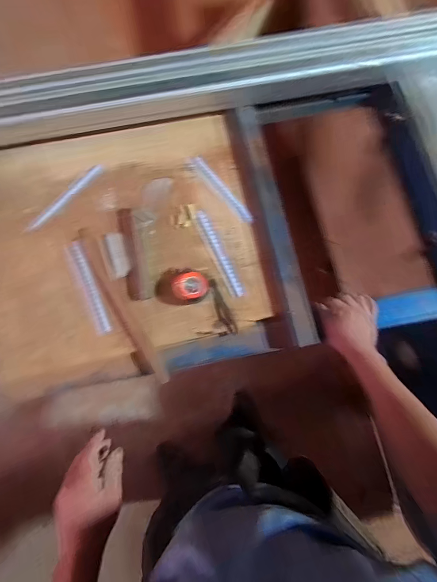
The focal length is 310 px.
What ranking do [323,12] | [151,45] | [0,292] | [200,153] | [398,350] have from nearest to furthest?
1. [0,292]
2. [200,153]
3. [398,350]
4. [323,12]
5. [151,45]

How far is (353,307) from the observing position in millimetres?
573

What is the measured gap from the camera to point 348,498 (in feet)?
4.52

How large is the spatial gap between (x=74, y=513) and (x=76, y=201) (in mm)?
528

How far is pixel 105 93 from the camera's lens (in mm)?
820

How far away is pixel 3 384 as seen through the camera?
0.56m

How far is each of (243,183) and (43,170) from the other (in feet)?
1.49

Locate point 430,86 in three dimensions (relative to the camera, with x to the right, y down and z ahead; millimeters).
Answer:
(465, -450, 669)

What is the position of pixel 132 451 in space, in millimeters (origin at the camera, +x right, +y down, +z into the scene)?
(-369, 690, 1309)

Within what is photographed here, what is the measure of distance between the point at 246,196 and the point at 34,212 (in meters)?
0.44

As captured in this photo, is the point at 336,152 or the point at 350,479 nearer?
the point at 336,152

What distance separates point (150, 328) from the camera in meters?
0.58

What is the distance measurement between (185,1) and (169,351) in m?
1.67

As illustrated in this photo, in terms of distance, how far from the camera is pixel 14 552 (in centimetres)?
131.3

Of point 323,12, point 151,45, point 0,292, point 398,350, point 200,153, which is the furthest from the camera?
point 151,45

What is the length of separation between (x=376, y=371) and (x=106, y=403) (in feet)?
3.85

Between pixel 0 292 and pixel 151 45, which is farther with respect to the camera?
pixel 151 45

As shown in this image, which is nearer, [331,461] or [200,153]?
[200,153]

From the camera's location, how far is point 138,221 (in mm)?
620

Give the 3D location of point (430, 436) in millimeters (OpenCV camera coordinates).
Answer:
(283, 195, 408)

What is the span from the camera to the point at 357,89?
0.71m

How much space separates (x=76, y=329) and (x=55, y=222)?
8.68 inches

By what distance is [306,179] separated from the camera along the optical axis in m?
1.44
